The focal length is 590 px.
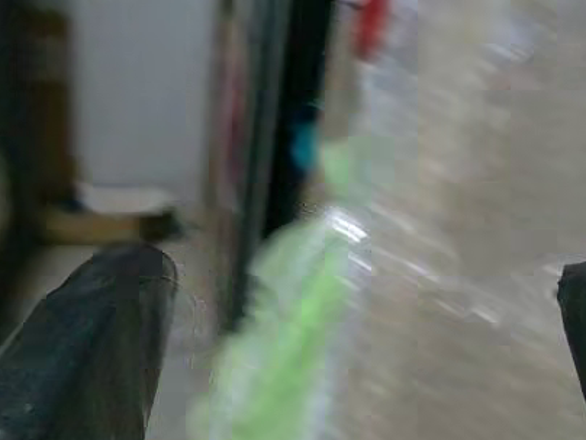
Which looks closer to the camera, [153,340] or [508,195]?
[153,340]

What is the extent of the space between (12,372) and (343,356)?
0.13 meters

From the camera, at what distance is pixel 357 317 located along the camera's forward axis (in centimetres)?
17.0

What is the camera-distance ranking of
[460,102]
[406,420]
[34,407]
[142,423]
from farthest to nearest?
[406,420]
[460,102]
[142,423]
[34,407]

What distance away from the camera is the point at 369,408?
17.5cm

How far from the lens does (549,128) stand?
0.14m

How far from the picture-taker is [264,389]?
28.09 inches

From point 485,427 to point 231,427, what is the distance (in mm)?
626

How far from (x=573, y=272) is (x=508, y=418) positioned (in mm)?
84

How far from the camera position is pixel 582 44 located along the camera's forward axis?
0.429 ft

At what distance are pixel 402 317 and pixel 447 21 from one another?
78mm

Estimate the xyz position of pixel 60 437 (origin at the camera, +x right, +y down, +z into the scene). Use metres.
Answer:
(-0.024, 0.022, 0.061)

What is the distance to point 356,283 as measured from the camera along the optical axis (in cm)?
16.8

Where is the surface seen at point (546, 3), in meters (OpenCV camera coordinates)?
(0.056, -0.047, 0.129)

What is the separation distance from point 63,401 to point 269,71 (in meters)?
0.94

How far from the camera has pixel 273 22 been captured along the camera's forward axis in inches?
36.95

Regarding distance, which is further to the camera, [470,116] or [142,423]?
[470,116]

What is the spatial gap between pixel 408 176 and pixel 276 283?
23.42 inches

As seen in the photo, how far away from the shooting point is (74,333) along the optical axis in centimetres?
6.7

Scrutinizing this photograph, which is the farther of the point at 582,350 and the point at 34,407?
the point at 582,350

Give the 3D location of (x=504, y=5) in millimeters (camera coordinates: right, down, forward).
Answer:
(47, -48, 131)

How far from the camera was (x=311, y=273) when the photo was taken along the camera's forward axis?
0.69 meters

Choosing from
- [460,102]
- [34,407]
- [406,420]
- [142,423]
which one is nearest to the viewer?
[34,407]
